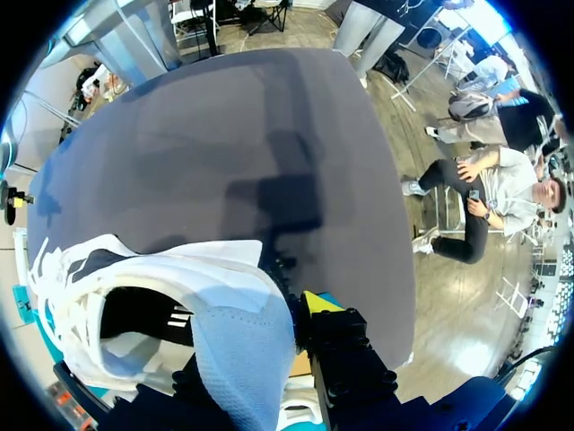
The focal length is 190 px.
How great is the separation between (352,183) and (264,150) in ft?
0.63

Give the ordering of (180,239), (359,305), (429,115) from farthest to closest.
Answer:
(429,115) > (359,305) > (180,239)

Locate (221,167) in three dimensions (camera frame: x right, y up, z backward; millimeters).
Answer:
(-124, 101, -343)

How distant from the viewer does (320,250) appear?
352 mm

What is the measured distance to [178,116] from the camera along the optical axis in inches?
13.40

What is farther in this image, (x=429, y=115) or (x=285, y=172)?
(x=429, y=115)

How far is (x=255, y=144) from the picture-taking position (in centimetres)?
35.4

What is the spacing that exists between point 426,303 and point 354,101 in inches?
66.83

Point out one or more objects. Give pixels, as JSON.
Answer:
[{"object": "shoe", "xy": [179, 287]}]

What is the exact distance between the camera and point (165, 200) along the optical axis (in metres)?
0.33

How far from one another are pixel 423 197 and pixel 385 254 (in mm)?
1305

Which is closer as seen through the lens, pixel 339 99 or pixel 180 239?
pixel 180 239

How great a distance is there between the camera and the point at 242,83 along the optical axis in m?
0.36

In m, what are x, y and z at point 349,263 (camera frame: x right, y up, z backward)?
(0.127, -0.087, -0.356)

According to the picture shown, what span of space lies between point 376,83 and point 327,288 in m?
1.90

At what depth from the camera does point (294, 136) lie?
364mm

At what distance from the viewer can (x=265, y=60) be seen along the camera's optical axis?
374 mm

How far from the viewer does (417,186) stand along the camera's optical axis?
1104 mm
